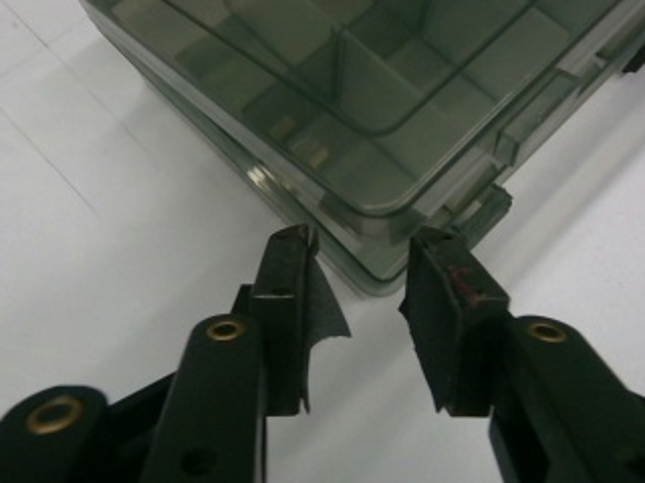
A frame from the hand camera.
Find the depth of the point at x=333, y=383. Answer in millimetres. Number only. 163
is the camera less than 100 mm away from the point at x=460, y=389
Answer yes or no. yes
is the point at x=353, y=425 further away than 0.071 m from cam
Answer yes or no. yes
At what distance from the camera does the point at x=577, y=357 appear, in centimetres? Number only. 6.7
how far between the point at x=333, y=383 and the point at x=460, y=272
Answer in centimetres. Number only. 9.4
